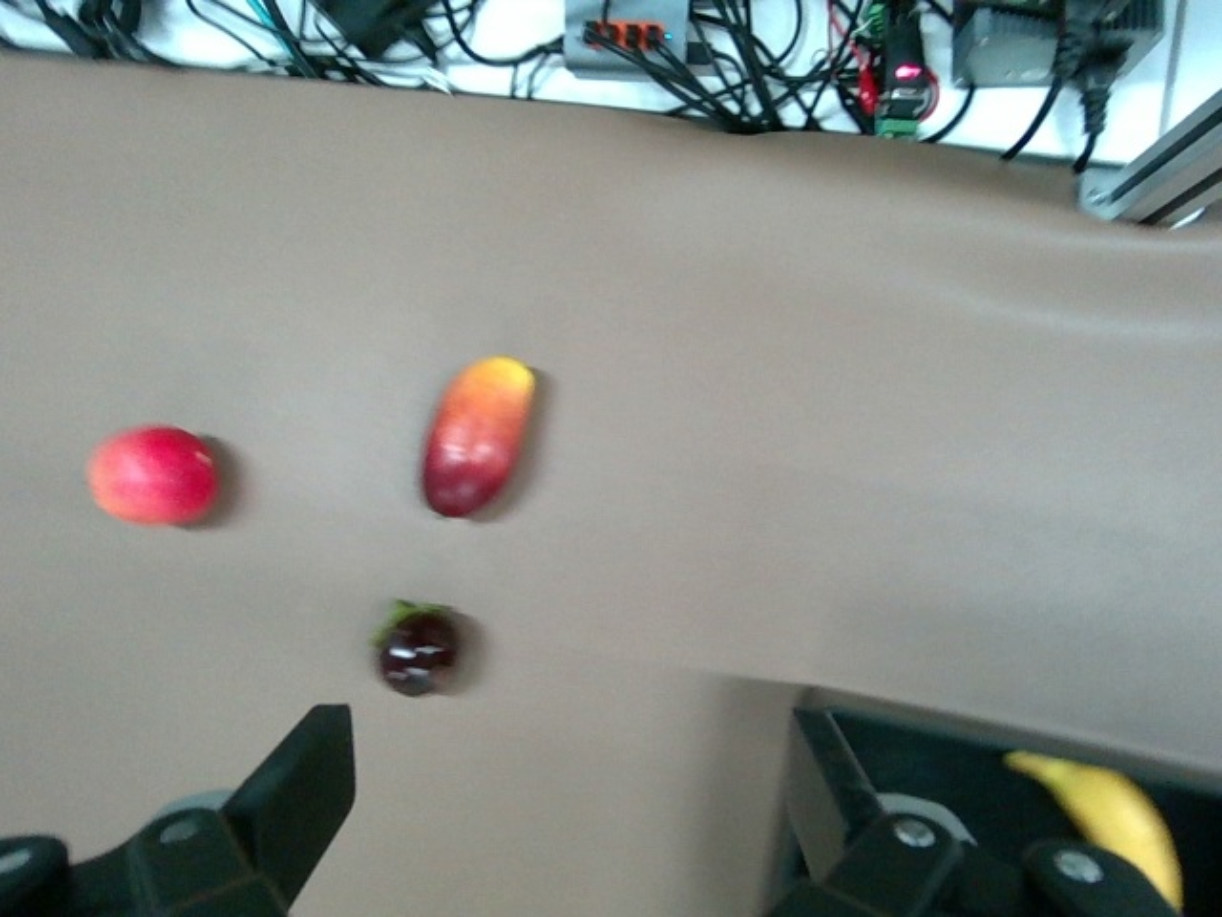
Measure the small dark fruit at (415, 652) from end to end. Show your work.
Physical span ≈ 6.1 cm
Endpoints: (411, 694), (421, 605)
Span in the image = sqrt((421 - 411)^2 + (694 - 605)^2) = 90 px
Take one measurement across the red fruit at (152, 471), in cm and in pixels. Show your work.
Physical span ≈ 7.1 cm
Endpoints: (152, 426), (152, 524)
Span in the image = 524 - 426 = 98 px
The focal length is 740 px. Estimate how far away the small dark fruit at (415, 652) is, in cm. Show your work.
Depth = focal length * physical span / span in the image = 740 * 6.1 / 90 = 50.2 cm
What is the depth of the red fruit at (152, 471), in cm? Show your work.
Depth = focal length * physical span / span in the image = 740 * 7.1 / 98 = 53.6 cm
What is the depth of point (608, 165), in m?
0.57
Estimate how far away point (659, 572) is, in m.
0.54
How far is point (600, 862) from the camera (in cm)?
53.0
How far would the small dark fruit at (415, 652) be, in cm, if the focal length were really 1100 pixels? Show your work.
Depth = focal length * physical span / span in the image = 1100 * 6.1 / 90 = 74.6 cm
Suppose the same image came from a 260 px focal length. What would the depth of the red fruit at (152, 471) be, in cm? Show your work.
Depth = focal length * physical span / span in the image = 260 * 7.1 / 98 = 18.8 cm
